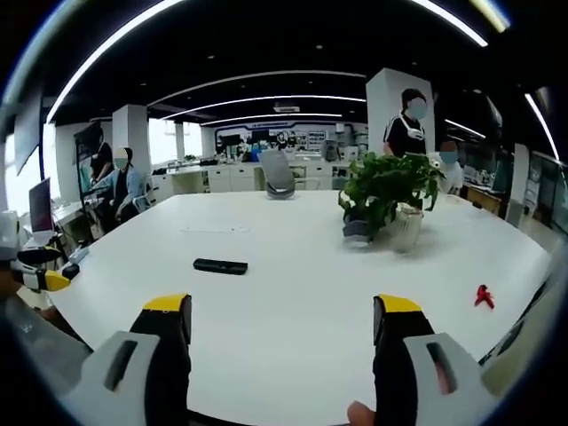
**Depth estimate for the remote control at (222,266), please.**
45.1 centimeters

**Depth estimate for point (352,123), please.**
452.0 centimeters

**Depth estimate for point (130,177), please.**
155.0 centimeters

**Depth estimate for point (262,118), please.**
479.4 centimeters

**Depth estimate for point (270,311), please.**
32.8 centimeters

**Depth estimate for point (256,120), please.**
481.0 centimeters

